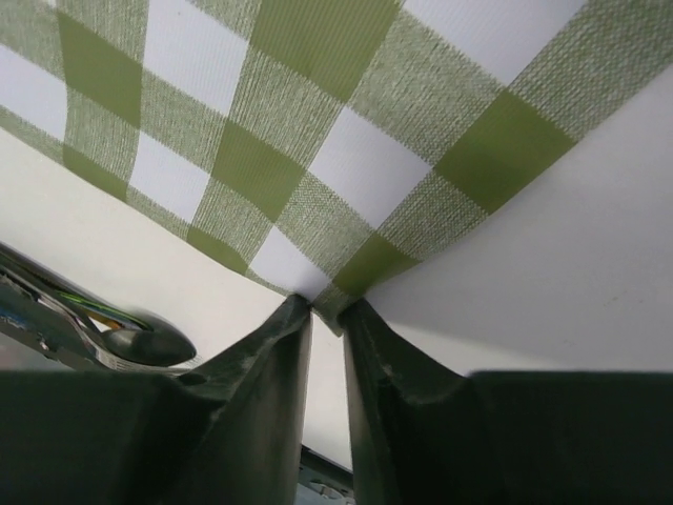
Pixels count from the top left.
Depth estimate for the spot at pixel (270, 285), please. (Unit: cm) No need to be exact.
15
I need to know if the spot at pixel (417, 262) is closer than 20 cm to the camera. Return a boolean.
true
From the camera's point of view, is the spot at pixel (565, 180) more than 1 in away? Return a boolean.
true
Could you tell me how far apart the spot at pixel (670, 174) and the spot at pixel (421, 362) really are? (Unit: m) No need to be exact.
0.06
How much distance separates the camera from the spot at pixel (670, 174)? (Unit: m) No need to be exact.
0.08
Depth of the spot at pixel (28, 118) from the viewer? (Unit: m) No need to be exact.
0.14
